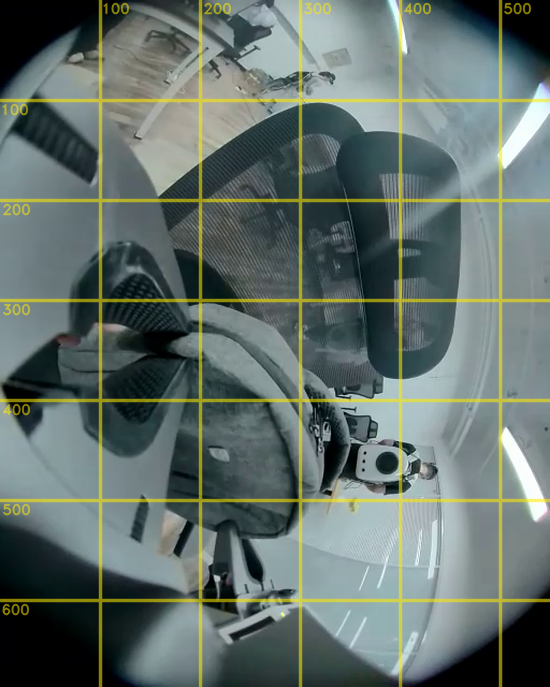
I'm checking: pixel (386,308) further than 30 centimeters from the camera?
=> Nope.
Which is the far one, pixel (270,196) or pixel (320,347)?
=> Pixel (320,347).
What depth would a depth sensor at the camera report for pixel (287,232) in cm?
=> 20.3 centimeters.
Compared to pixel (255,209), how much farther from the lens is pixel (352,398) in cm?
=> 274.4 centimeters.
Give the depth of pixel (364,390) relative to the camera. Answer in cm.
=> 260.6 centimeters.
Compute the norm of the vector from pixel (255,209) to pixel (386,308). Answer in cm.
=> 24.4 centimeters.
